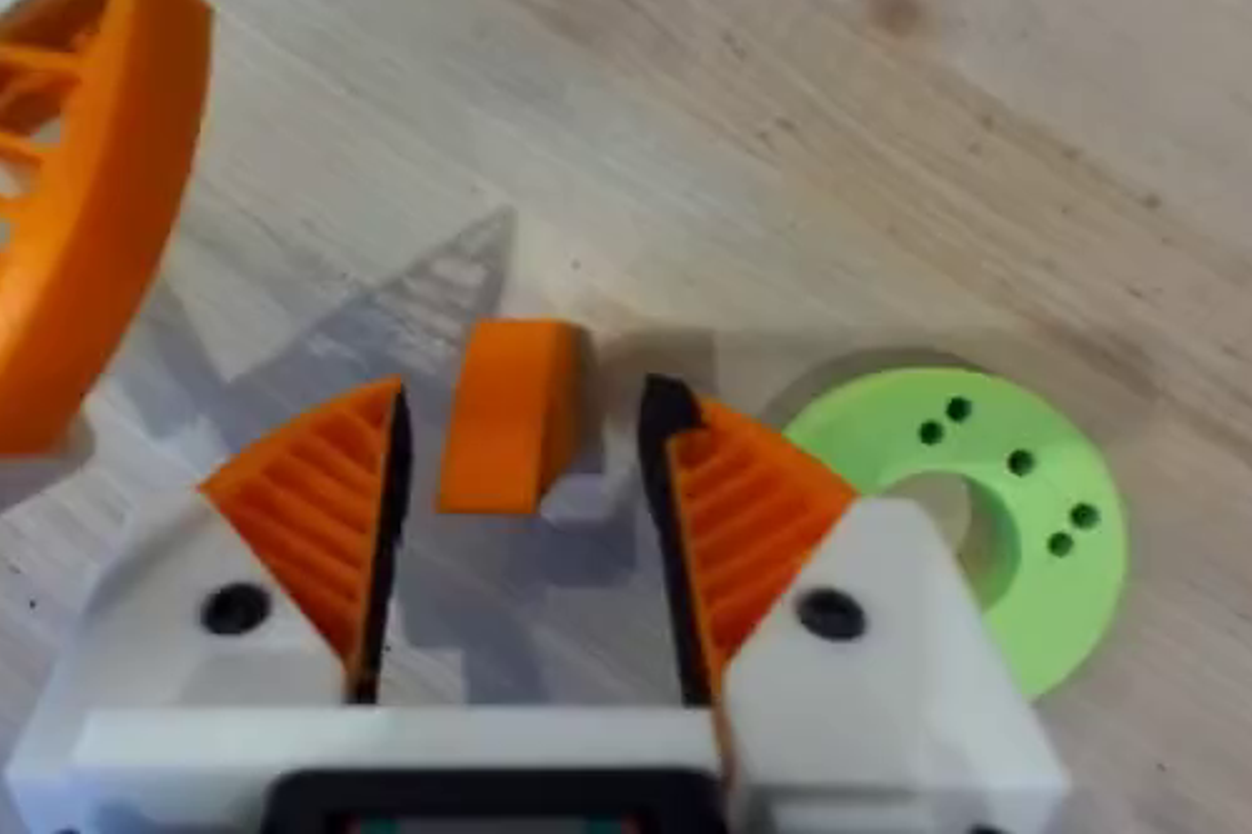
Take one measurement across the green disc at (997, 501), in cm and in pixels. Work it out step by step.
Physical size ≈ 8.0 cm
Opposite edges: (880, 374), (1109, 622)
Size in the image = √((1109 − 880)² + (622 − 374)²) = 338 px
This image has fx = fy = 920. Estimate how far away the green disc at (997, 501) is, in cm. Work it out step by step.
Depth = focal length × physical size ÷ size in the image = 920 × 8.0 ÷ 338 = 21.8 cm
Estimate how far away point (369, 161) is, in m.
0.27
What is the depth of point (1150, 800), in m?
0.24
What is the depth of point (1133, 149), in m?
0.24
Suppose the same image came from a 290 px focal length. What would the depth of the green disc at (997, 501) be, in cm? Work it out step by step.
Depth = focal length × physical size ÷ size in the image = 290 × 8.0 ÷ 338 = 6.9 cm
